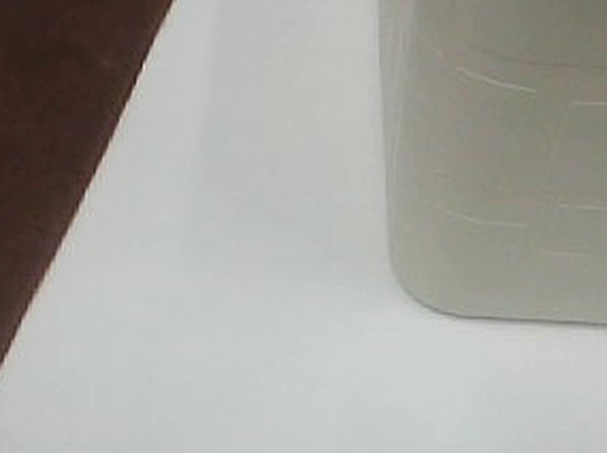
I'd like the distance from the camera to the spot at pixel x=520, y=66. I need it in centimetres. Roughly is fine. Use a full sentence. Answer: The camera's distance to the spot at pixel x=520, y=66 comes out to 33 cm.
How far does the spot at pixel x=482, y=105 lie from the point of view of this shot? I need it in centimetres. Roughly is fine. Use a full sentence. Answer: The spot at pixel x=482, y=105 appears at a camera distance of 35 cm.
Determine whether the spot at pixel x=339, y=111 is positioned at a distance of less than 100 cm from the camera. Answer: Yes.
Find the distance between the spot at pixel x=482, y=105 and the spot at pixel x=433, y=422. I need it in centimetres. Roughly is fine. Use a full sentence. Answer: The Euclidean distance from the spot at pixel x=482, y=105 to the spot at pixel x=433, y=422 measures 13 cm.
